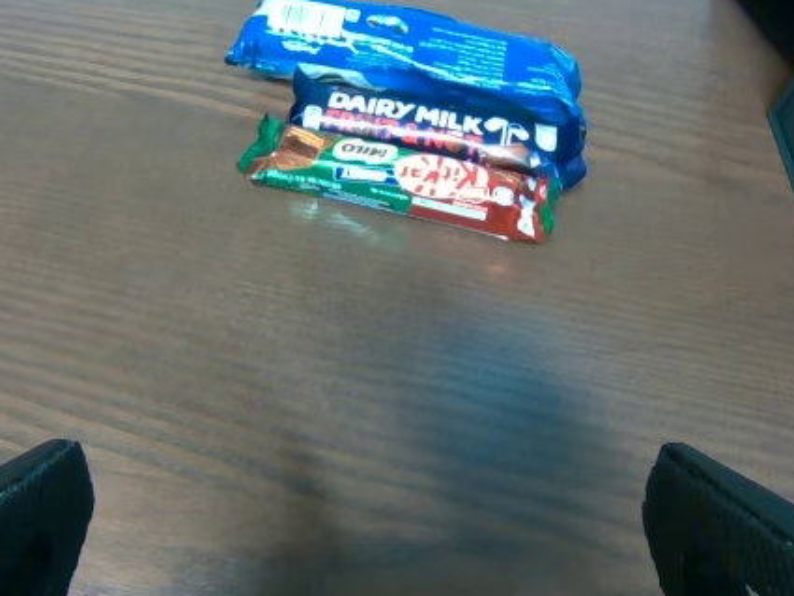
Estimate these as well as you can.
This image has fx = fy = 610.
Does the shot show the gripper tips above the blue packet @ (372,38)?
No.
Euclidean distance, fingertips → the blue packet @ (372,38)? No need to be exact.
9 inches.
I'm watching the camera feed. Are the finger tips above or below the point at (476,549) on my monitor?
Above.
